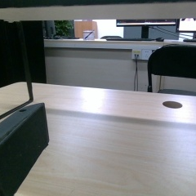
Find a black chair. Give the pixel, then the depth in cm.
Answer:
[194, 66], 79.9 cm

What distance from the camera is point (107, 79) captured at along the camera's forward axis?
1655 millimetres

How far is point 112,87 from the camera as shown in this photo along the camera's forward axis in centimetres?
166.3

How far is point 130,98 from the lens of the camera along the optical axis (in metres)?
0.50

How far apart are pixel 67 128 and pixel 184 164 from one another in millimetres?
217

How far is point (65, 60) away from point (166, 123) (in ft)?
4.96

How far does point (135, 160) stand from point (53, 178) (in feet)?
0.38

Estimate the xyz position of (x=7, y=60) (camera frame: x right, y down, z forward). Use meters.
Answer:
(-0.721, -0.307, 1.507)

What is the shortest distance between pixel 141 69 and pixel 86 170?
1379 millimetres

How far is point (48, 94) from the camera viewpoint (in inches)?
21.81

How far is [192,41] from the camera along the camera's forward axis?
1428 millimetres

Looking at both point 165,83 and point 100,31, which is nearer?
point 165,83

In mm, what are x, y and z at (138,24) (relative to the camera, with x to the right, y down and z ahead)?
(406, -739, 1731)

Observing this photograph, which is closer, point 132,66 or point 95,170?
point 95,170

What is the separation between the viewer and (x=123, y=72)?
62.16 inches

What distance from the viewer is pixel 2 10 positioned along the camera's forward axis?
0.739 feet

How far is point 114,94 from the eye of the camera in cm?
53.5

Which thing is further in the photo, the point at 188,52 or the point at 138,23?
the point at 138,23
